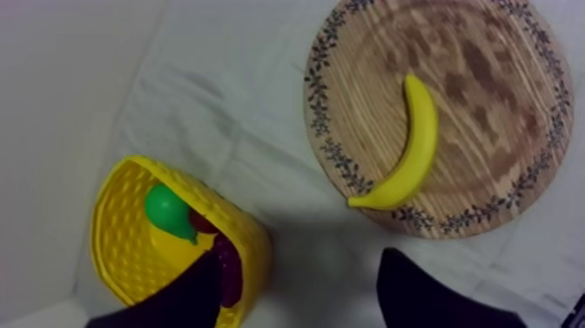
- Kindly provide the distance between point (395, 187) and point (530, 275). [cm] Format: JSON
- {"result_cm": 21.5}
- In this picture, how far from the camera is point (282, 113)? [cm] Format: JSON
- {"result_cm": 42.8}
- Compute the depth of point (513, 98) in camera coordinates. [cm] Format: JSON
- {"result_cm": 32.1}
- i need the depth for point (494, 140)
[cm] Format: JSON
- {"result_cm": 33.5}
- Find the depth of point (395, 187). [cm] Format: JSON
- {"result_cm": 36.7}
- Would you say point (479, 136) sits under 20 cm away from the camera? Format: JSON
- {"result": false}
